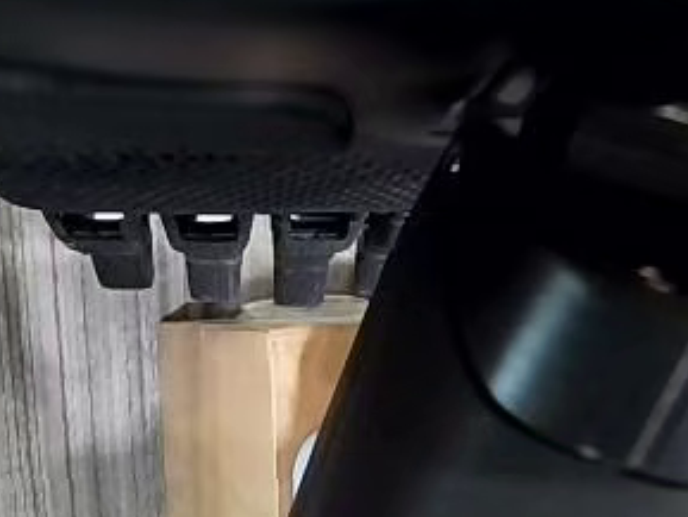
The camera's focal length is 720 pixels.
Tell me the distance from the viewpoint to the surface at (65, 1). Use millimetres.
It's about 53mm away.
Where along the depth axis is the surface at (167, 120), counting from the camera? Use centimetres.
7cm from the camera.
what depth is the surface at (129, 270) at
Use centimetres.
The camera is 18cm from the surface at (129, 270).
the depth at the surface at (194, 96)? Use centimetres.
6cm or so.
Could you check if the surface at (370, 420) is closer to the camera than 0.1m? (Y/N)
Y.
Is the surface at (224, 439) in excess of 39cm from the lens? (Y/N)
Y.
